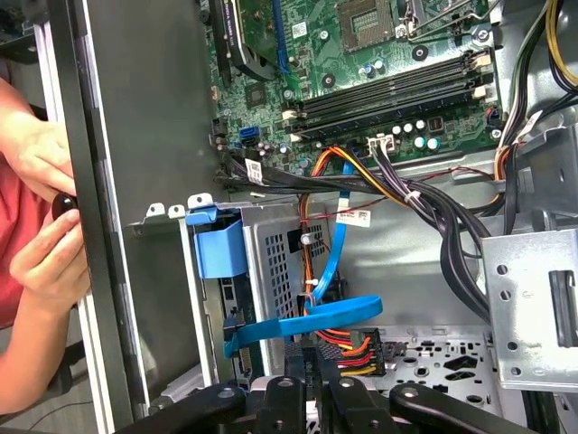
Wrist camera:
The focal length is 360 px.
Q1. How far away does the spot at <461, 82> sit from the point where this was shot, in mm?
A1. 262 mm

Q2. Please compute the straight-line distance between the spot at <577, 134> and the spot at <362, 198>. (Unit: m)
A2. 0.150 m

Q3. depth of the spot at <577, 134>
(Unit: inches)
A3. 5.0 in

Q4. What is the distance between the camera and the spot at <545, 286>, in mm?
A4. 132 mm

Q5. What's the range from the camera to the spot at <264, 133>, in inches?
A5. 13.2 in

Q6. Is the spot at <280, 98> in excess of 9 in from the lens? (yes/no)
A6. yes

